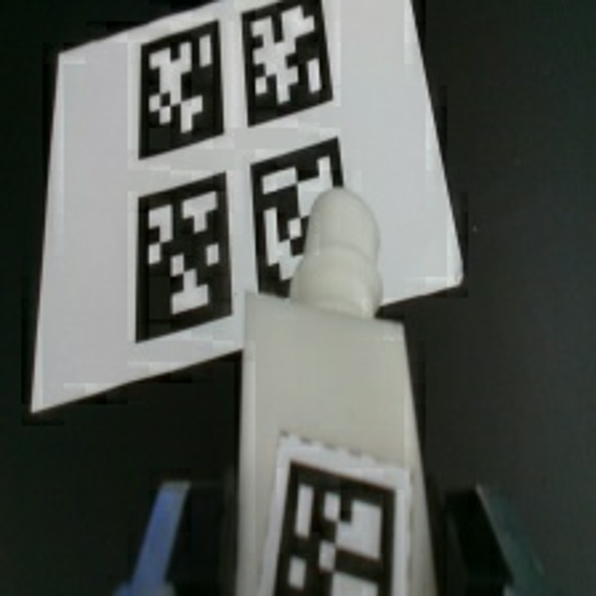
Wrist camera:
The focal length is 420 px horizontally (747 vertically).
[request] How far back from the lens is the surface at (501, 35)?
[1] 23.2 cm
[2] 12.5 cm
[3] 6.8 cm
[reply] 1
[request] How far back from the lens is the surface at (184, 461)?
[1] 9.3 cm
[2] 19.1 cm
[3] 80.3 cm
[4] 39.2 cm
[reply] 2
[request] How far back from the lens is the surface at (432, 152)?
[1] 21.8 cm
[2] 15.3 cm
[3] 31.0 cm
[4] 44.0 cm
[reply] 1
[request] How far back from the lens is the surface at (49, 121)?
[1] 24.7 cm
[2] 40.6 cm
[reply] 1
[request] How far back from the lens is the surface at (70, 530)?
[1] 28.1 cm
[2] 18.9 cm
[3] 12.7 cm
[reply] 2
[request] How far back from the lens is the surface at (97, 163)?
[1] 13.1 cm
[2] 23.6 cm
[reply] 2
